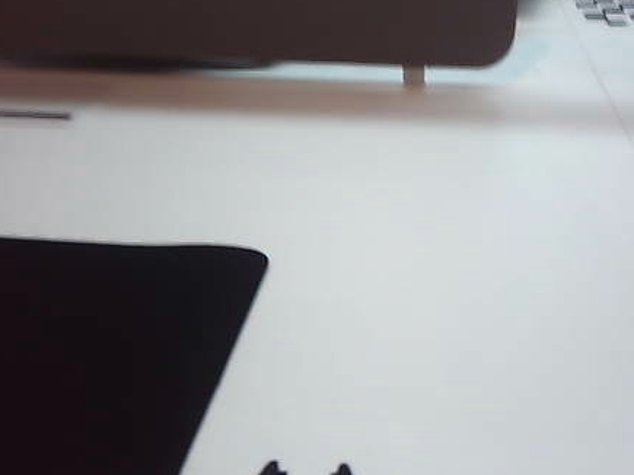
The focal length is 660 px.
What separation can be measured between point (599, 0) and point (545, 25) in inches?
6.90

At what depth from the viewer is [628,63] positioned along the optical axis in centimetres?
74.4

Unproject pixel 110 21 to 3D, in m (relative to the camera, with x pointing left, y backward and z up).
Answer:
(0.218, -0.726, 0.230)

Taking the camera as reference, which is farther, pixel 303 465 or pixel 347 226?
pixel 347 226

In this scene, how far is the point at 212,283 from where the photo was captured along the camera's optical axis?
0.408 metres

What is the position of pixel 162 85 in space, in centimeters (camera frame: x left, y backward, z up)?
(16.6, -73.3, 16.4)

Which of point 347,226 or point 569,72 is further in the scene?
point 569,72

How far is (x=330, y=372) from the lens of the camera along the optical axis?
0.342 metres

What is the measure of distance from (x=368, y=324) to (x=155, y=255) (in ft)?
0.502

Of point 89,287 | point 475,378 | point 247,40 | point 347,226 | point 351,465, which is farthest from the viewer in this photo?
point 247,40

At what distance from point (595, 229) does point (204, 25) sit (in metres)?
0.460

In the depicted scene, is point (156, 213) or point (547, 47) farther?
point (547, 47)

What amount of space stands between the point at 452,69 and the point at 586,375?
0.494 m

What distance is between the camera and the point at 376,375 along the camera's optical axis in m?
0.337

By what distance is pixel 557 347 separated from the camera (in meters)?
0.346

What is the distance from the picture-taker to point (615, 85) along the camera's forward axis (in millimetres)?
683

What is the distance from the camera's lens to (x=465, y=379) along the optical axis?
330 millimetres

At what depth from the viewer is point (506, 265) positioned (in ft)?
1.357

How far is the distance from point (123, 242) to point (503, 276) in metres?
0.253

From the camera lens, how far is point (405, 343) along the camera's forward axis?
35.7 cm

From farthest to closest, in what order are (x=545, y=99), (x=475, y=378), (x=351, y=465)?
(x=545, y=99) > (x=475, y=378) > (x=351, y=465)

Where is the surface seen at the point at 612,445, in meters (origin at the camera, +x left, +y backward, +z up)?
(-0.133, -0.290, -0.094)

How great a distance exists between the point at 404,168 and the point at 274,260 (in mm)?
162
